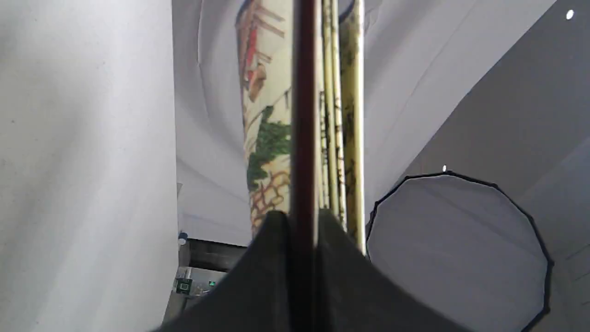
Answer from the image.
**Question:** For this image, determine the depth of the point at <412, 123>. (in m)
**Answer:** 1.610 metres

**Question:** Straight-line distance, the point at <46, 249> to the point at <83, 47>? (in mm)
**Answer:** 104 millimetres

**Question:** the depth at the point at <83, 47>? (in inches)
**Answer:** 8.1 inches

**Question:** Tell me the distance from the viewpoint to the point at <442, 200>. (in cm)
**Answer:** 203.4 centimetres

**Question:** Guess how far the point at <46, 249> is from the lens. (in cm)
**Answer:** 21.3 centimetres

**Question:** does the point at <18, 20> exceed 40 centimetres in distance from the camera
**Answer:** nope

